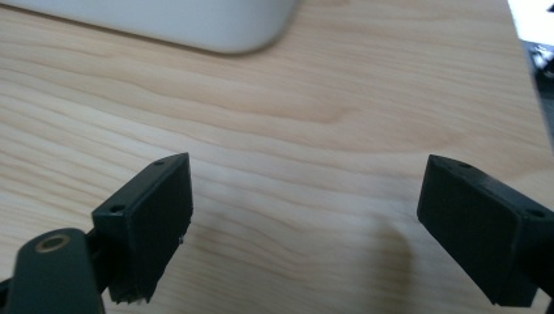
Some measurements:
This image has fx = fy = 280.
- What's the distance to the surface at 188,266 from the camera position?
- 10.1 cm.
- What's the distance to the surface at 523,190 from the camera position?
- 11.8 cm.
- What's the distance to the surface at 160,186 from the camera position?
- 7.3 cm.
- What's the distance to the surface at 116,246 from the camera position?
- 6.1 cm.
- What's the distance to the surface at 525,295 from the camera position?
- 6.4 cm.
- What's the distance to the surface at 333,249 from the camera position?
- 10.5 cm.
